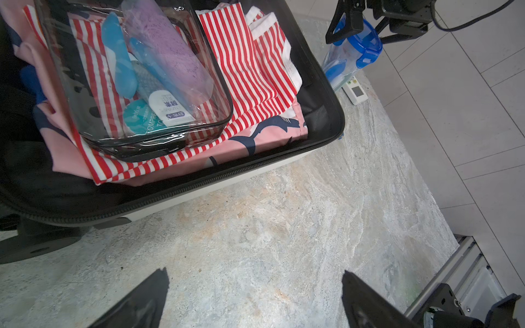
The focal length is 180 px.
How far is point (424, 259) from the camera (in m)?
0.407
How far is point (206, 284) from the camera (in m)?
0.234
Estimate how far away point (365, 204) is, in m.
0.387
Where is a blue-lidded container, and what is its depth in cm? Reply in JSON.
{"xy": [356, 51], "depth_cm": 29.8}
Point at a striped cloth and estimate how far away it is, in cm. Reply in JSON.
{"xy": [250, 49], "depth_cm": 27.4}
